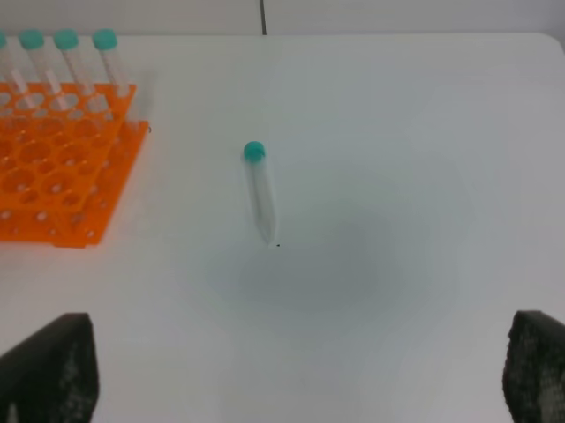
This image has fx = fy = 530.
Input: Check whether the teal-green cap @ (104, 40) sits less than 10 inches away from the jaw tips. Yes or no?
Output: no
